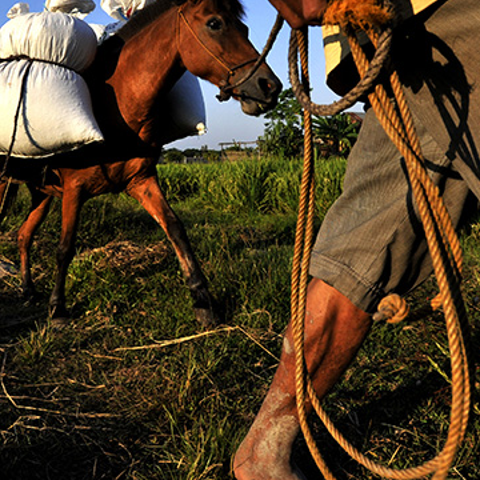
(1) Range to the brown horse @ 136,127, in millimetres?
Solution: 2288 mm.
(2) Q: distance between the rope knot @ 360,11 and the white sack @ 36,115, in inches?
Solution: 60.9 in.
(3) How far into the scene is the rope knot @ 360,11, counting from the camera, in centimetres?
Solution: 85.7 cm.
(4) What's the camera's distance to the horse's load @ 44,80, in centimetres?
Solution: 218.5 cm.
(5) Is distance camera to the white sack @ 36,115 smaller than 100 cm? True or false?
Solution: False.
